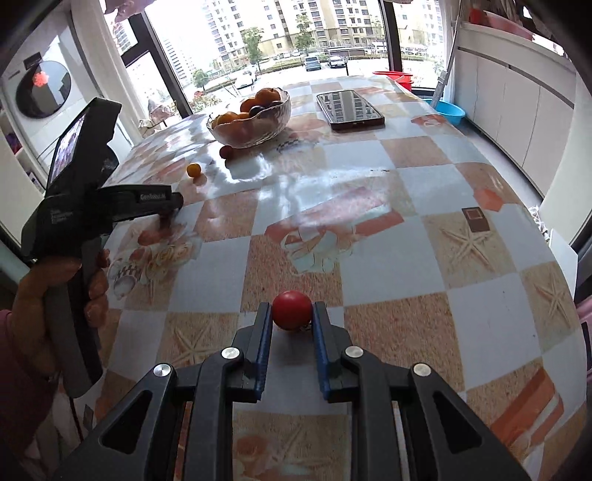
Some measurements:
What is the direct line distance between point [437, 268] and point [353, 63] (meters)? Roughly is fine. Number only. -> 3.24
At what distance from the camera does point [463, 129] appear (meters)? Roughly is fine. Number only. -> 1.08
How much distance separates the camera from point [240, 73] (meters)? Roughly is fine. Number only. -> 2.34
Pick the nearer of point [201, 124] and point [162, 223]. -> point [162, 223]
